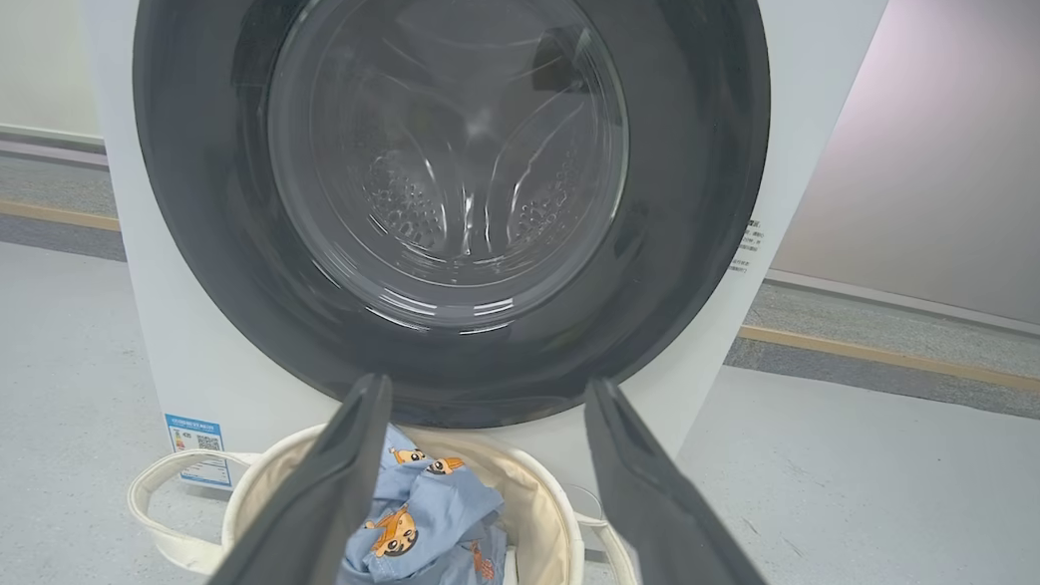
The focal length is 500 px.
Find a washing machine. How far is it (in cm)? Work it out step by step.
Pixel: (459, 184)
Opposite edges: (125, 240), (779, 240)
Size in the image = 779 - 125 = 654 px
Real size ≈ 61.2 cm
Distance from the camera = focal length · real size / size in the image = 500 · 61.2 / 654 = 46.8 cm
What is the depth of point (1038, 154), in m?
1.26
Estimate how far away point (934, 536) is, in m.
0.83
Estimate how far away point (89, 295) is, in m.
1.13
